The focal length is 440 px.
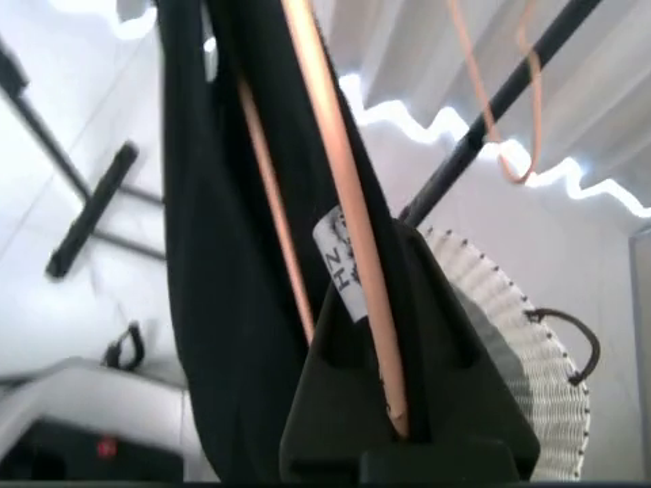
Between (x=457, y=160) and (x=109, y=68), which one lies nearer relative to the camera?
(x=457, y=160)

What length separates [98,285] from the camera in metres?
1.13

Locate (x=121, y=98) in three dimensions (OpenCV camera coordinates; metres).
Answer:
(-0.585, -0.419, 1.286)

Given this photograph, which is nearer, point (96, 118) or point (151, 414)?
point (151, 414)

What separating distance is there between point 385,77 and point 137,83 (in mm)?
721

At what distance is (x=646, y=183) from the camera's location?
4.348 feet

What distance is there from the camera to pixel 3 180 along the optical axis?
45.97 inches

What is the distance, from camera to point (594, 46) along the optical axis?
1001mm

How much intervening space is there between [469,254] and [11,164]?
46.32 inches

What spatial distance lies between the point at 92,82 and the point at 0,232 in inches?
19.09

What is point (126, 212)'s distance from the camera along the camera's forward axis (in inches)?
46.94

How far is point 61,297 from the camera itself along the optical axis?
1.11 m

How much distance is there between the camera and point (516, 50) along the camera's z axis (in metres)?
1.08

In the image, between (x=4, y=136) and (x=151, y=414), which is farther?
(x=4, y=136)

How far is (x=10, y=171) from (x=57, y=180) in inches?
4.71

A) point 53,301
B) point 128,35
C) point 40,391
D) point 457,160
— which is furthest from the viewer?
point 128,35

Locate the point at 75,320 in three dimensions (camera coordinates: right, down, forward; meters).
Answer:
(-0.608, 0.186, 1.094)

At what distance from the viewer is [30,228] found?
114.3 centimetres

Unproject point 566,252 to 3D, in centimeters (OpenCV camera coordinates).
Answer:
(76.0, 2.7, 136.2)

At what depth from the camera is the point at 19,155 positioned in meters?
1.19

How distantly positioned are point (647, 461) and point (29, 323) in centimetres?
166.5

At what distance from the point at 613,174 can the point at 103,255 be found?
59.10 inches

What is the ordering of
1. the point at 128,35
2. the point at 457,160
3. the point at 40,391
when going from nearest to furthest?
1. the point at 457,160
2. the point at 40,391
3. the point at 128,35
